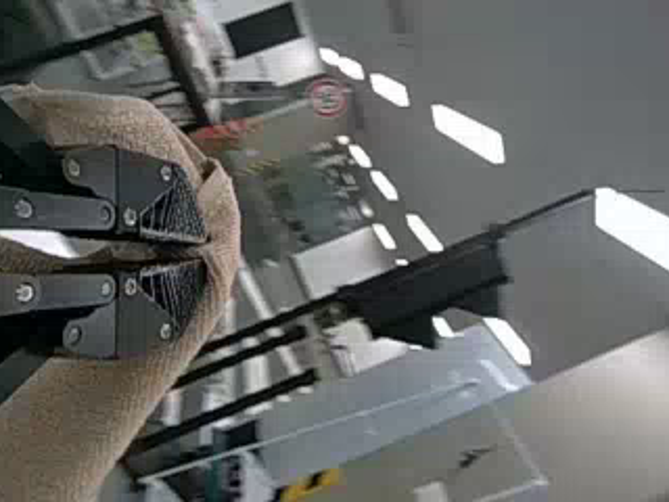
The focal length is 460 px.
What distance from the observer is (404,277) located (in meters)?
2.066

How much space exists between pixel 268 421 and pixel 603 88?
2.778 meters

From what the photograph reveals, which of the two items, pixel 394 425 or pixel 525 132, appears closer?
pixel 394 425

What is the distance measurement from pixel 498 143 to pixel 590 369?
7.492 feet

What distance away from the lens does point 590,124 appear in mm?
2764

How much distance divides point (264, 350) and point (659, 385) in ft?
6.270

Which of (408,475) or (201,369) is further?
(201,369)

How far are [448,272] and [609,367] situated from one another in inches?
37.46

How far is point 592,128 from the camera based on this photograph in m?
2.759

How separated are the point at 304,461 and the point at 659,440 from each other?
163.9 cm

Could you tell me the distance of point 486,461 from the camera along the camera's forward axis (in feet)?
6.508

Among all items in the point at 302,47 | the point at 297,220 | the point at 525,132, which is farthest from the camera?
the point at 297,220

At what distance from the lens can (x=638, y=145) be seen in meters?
2.432

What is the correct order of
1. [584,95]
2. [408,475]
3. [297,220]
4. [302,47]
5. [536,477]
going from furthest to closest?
[297,220] > [302,47] > [584,95] > [408,475] > [536,477]

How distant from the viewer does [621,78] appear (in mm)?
2397

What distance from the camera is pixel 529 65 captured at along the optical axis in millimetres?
3149

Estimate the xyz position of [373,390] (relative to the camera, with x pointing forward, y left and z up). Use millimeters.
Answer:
(2634, -227, -809)

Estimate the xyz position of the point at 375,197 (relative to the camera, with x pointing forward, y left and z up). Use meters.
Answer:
(7.579, -0.689, 0.893)

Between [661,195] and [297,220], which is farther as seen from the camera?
[297,220]

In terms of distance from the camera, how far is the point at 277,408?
2.756 metres

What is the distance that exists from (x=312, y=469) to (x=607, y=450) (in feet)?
4.499

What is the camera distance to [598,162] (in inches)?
110.13

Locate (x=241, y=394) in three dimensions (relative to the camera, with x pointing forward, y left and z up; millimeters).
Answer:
(3896, 783, -1213)
